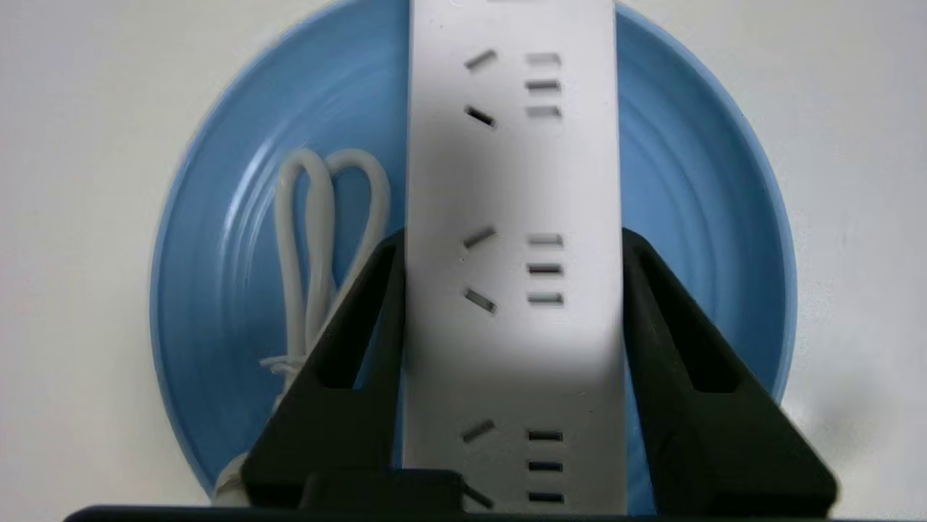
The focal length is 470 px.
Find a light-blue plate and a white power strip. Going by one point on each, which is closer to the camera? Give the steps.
Light-blue plate: pixel (316, 96), depth ≈ 17.6 cm
White power strip: pixel (513, 233), depth ≈ 10.8 cm
Comparison: 10.8 < 17.6
Closer to the camera: white power strip
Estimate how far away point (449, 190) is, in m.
0.11
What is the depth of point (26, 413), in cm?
20.1
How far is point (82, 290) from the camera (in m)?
0.20
